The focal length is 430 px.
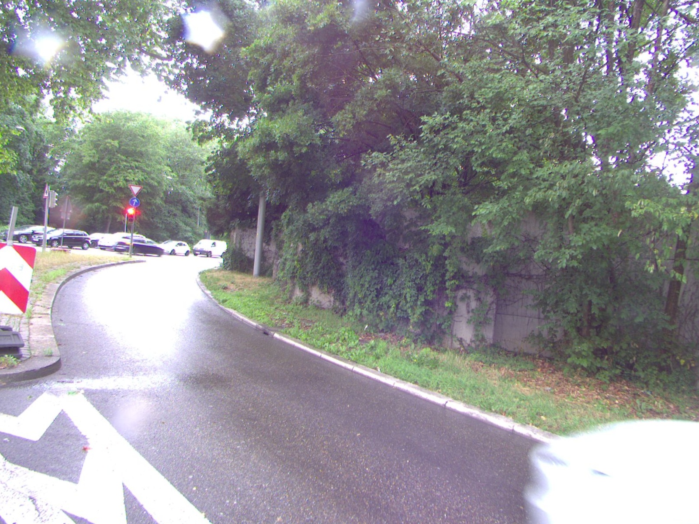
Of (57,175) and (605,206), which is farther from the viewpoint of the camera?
(57,175)

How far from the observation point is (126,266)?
2416 cm

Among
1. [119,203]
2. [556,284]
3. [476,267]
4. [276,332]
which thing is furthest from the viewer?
[119,203]

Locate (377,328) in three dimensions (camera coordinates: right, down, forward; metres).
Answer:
(0.66, 1.50, 10.07)

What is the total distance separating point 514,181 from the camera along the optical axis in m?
5.69

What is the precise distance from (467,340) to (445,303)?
198 centimetres

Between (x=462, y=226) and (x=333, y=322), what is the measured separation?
410cm

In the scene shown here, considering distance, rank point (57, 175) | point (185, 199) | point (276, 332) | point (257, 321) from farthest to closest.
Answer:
1. point (185, 199)
2. point (57, 175)
3. point (257, 321)
4. point (276, 332)

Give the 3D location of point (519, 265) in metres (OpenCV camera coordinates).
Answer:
(3.41, 0.06, 8.46)

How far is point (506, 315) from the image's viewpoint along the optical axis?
391 inches

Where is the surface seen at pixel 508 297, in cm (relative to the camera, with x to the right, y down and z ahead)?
(373, 80, 985)

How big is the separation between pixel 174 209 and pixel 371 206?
63.7m

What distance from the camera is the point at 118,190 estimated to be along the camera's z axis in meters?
63.2

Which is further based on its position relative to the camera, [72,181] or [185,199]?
[185,199]

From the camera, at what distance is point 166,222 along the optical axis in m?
64.3

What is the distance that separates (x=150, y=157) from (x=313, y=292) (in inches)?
2083

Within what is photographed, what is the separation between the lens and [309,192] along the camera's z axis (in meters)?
10.8

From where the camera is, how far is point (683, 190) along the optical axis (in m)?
4.87

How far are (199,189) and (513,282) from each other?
6271cm

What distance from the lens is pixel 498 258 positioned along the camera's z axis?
26.2 feet

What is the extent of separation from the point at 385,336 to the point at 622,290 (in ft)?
15.8

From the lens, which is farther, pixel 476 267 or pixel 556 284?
pixel 476 267

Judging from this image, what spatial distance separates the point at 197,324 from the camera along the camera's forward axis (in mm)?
10050
